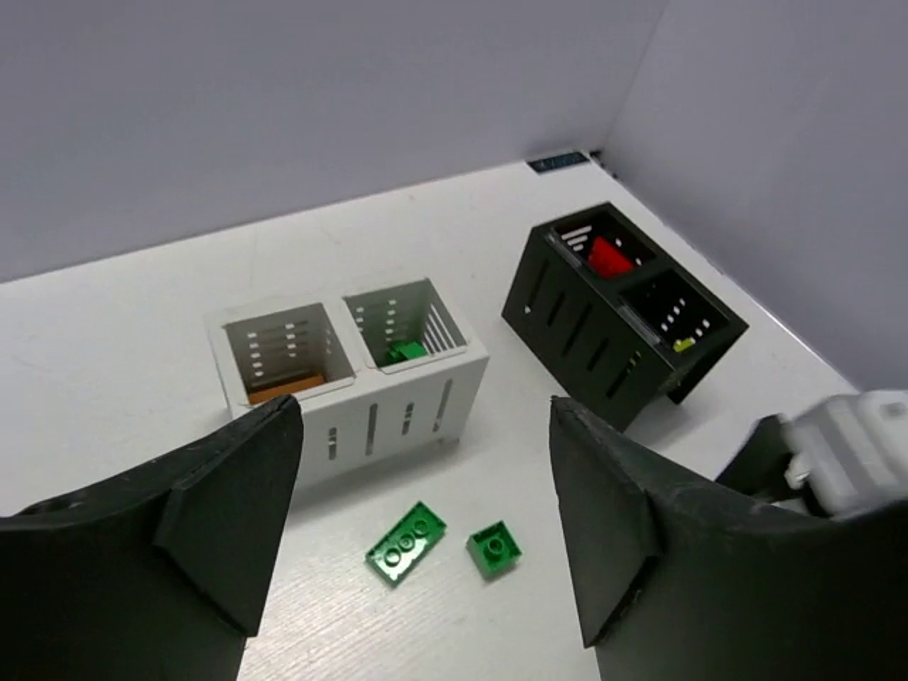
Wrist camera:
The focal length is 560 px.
If this image were displayed mirrored, would the black box at (629, 332) show up on the right or left half? Return JSON.
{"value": "left"}

I want a half-size crop that includes the black box at (629, 332). Which half do I discard, right or left? Return JSON.
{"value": "left"}

